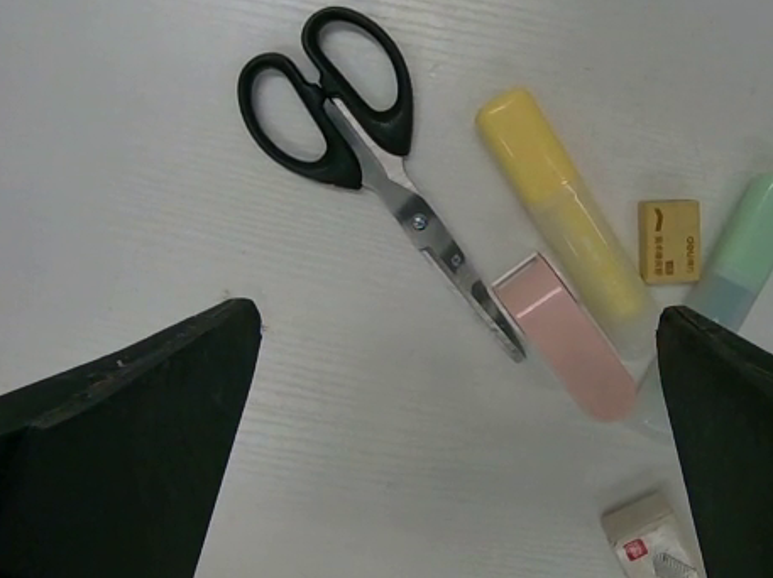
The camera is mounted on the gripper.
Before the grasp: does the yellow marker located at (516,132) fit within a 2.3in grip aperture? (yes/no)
Yes.

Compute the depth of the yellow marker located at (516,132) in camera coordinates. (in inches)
9.8in.

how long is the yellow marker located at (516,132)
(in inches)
4.8in.

